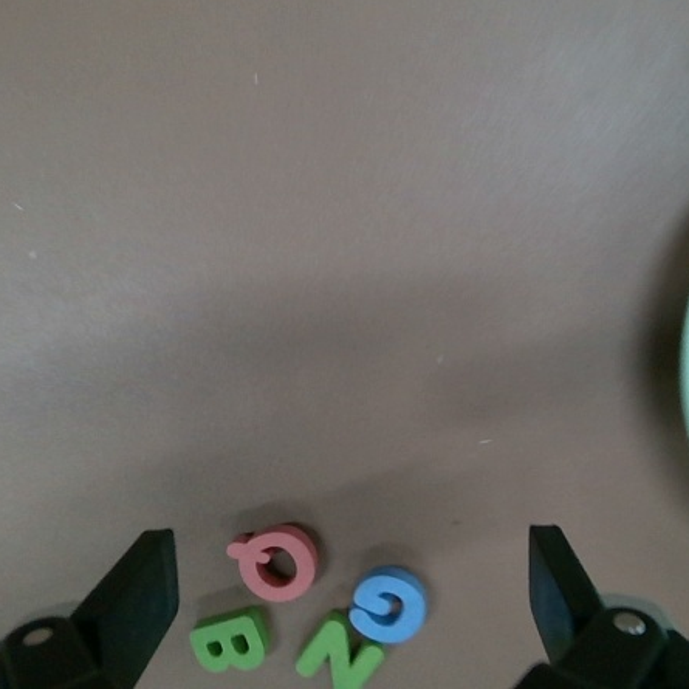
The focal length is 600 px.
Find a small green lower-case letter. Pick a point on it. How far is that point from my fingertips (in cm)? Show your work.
Where the fingertips would meet: pixel (352, 538), depth ≈ 16.4 cm
Small green lower-case letter: pixel (231, 638), depth ≈ 26.2 cm
Ahead = object depth - fingertip depth = 26.2 - 16.4 = 9.8 cm
Right of the fingertips ≈ -6.0 cm
Down from the fingertips ≈ 8.1 cm
Total distance = √(ahead² + right² + down²) = √(9.8² + (-6.0)² + 8.1²) = 14.1 cm
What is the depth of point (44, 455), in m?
0.263
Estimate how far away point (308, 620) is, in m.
0.267
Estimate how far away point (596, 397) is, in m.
0.243
